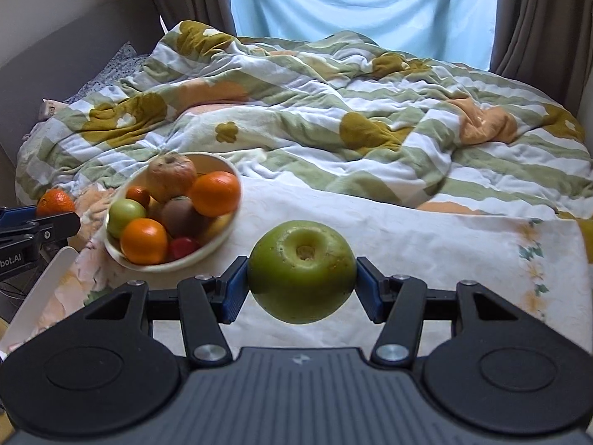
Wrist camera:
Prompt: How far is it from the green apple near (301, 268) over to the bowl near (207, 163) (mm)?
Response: About 342 mm.

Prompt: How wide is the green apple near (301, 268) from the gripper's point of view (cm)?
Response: About 4 cm.

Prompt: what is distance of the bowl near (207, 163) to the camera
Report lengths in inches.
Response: About 17 in.

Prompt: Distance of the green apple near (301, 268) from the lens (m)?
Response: About 0.11 m.

